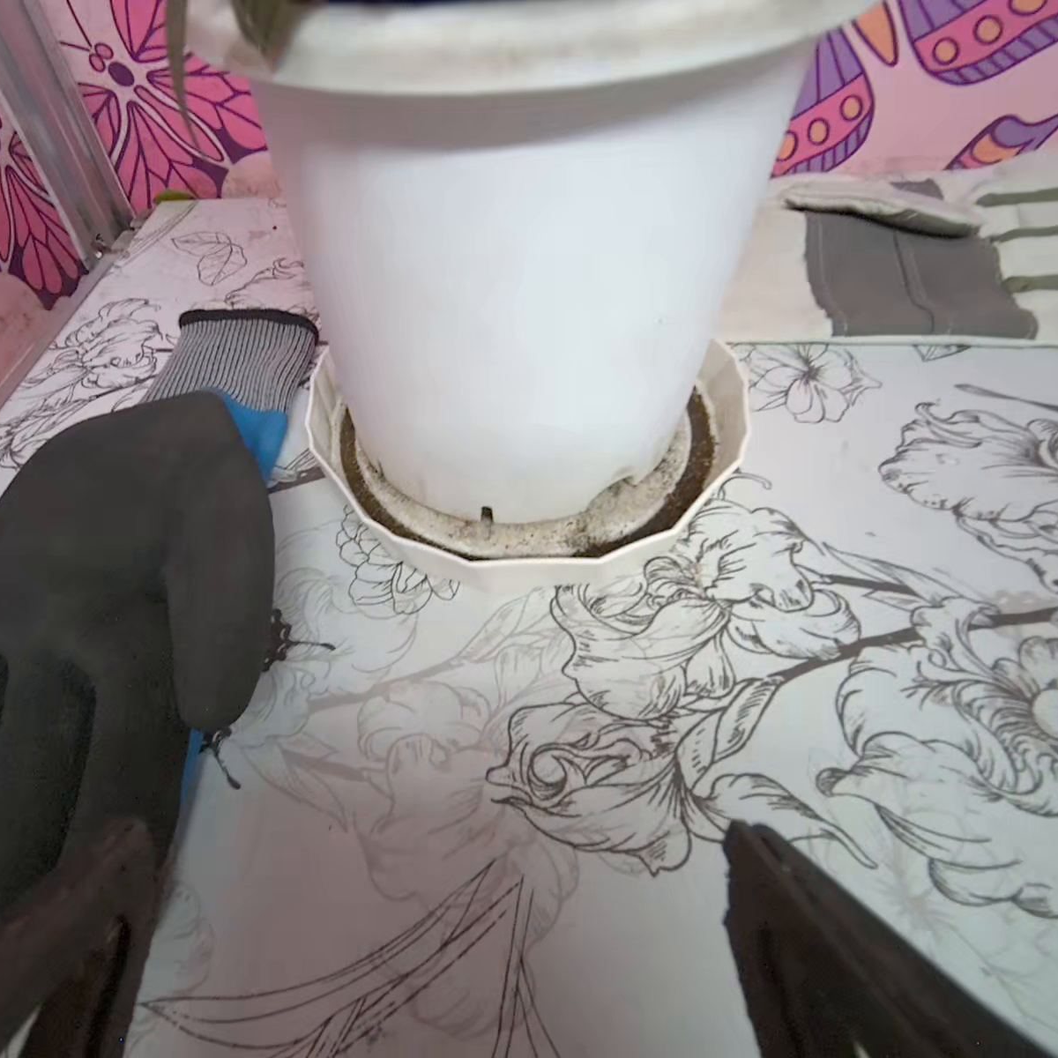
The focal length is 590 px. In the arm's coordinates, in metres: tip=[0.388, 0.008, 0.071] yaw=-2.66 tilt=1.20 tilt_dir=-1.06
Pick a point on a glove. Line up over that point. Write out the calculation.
Glove: at (91, 633)
Where the gripper would land: (462, 930)
Gap right in the image ≈ -0.105 m
Gap up in the image ≈ 0.065 m
Image right, in the arm's axes = (cos(yaw), sin(yaw)) = (cos(-2.66), sin(-2.66)) = (-0.886, -0.463)
Image up, in the arm's axes = (-sin(yaw), cos(yaw)) = (0.463, -0.886)
Move = gap right × image right + gap up × image up = -0.105 × (-0.886, -0.463) + 0.065 × (0.463, -0.886) = (0.123, -0.009) m
Goal = tip + move = (0.388, 0.008) + (0.123, -0.009) = (0.511, -0.001) m
Length of the move = √(0.123² + (-0.009)²) = 0.123 m
Lined up before moving (within 0.02 m)? 0.123 ≥ 0.02, so no
